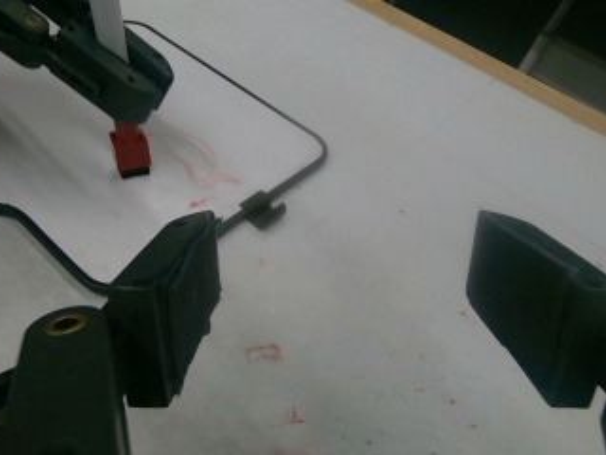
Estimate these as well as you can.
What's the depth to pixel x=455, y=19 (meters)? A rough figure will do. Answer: 1.55 m.
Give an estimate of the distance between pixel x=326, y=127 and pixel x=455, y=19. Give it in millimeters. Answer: 1562 mm.
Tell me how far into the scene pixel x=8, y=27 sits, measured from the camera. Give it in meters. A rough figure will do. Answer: 0.15 m.
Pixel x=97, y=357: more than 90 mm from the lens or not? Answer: No.
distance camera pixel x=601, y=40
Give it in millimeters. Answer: 1275 mm.
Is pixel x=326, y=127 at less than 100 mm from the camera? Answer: No.
